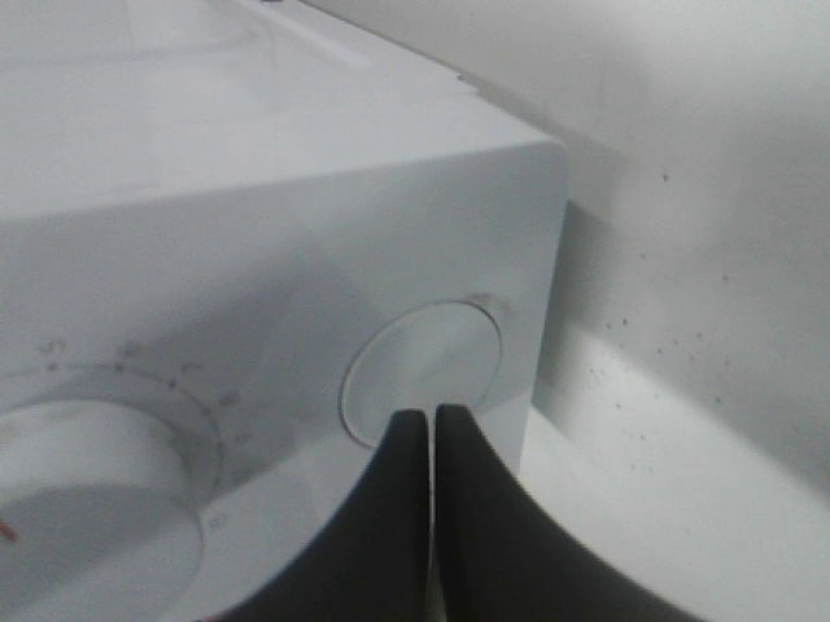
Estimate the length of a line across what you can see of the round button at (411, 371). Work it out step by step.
True size ≈ 3.3 cm
Endpoints: (340, 400), (498, 337)
Size in pixels = sqrt((498 - 340)^2 + (400 - 337)^2) = 170 px
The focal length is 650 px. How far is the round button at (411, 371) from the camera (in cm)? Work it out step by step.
Distance = focal length * true size / size in pixels = 650 * 3.3 / 170 = 12.6 cm
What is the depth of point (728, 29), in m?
0.10
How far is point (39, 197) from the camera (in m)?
0.08
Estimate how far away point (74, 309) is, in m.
0.08
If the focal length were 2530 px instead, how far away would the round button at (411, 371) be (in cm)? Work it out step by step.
Distance = focal length * true size / size in pixels = 2530 * 3.3 / 170 = 49.1 cm
